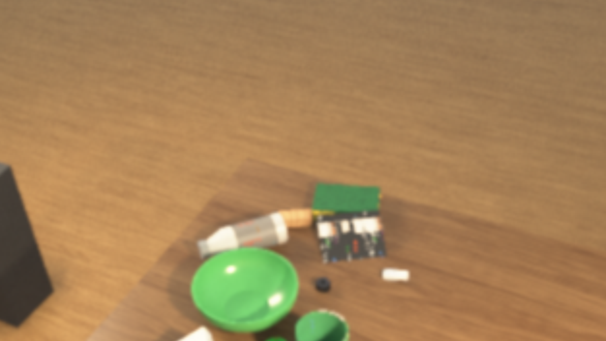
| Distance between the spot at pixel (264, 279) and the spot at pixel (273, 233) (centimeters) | 8.7 |
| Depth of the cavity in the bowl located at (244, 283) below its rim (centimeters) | 5.0 |
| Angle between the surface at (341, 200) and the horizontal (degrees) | 1 |
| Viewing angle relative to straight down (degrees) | 53 |
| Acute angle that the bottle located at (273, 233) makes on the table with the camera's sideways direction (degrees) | 22 |
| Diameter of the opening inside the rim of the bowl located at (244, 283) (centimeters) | 15.4 |
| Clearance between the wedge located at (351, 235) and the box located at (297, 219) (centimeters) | 2.0 |
